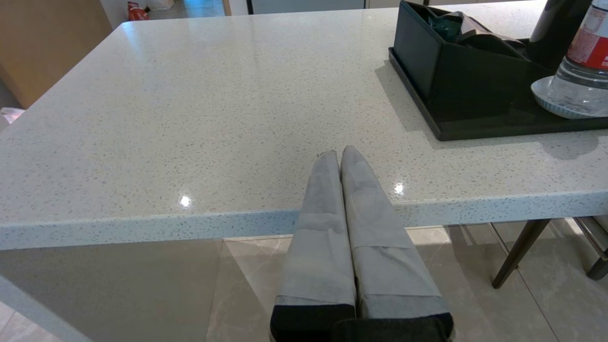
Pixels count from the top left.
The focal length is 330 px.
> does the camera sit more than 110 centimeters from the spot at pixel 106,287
no
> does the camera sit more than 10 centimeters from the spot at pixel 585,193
yes
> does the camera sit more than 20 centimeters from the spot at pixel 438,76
yes
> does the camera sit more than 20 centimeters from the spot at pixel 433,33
yes
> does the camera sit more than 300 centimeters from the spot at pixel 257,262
no
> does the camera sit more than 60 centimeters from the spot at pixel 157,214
no
